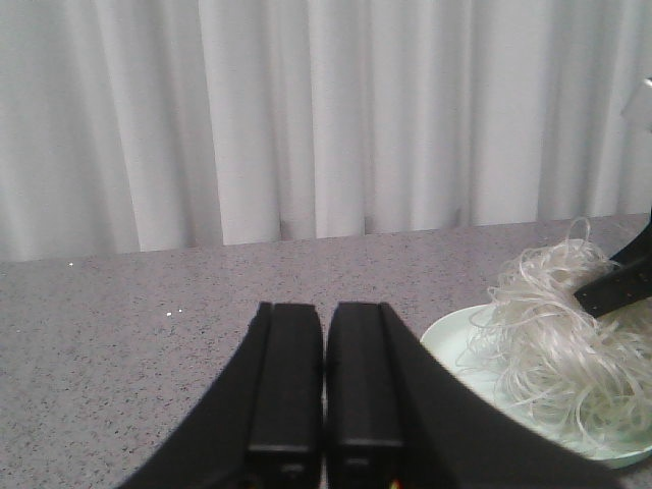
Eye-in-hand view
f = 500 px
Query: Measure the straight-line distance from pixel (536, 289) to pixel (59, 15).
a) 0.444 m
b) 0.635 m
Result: b
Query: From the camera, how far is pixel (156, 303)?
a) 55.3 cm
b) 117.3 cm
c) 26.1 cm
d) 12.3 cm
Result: a
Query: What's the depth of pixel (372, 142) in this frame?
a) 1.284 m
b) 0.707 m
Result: b
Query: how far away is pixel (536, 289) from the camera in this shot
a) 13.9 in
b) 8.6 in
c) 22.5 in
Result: a
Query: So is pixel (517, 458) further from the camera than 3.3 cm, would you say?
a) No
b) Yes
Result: b
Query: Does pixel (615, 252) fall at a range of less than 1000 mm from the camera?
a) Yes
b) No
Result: a
